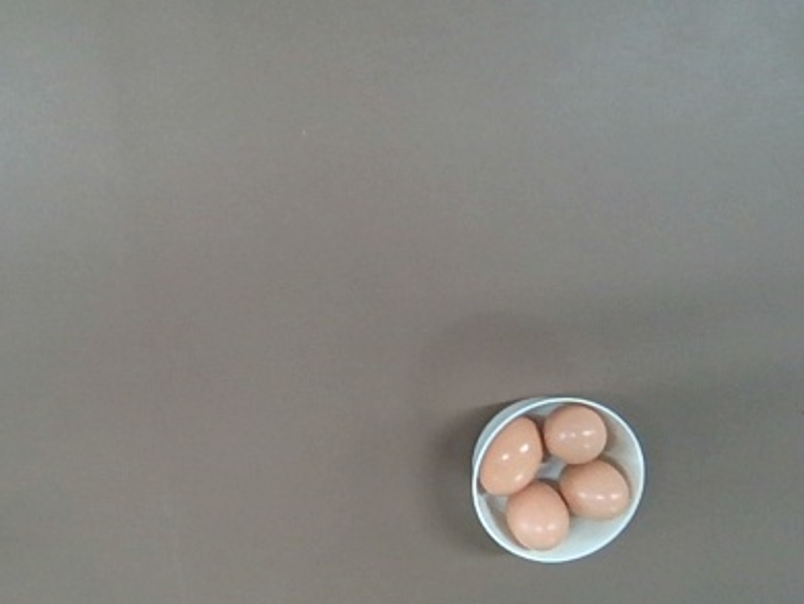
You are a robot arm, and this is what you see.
### Is the egg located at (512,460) too wide to be grasped by fingers that can open only to 0.07 m?
No

### Relative to the egg located at (512,460), how far left/right, up/down and forward/back is the bowl located at (590,537), using the camera's directions? Use m.
Right: 0.060 m / down: 0.056 m / forward: 0.017 m

